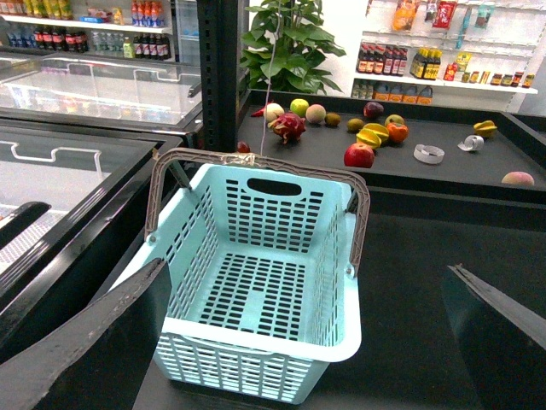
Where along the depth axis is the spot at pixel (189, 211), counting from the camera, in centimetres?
Its depth is about 57.6 centimetres.
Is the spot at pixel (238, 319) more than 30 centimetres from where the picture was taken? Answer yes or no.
Yes.
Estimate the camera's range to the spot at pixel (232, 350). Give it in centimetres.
Around 38.8 centimetres.
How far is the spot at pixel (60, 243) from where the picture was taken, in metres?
0.536 metres, roughly.
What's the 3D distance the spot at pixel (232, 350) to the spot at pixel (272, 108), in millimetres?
Around 1168 millimetres, point to point.
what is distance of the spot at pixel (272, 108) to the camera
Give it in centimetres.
That's 140.3 centimetres.
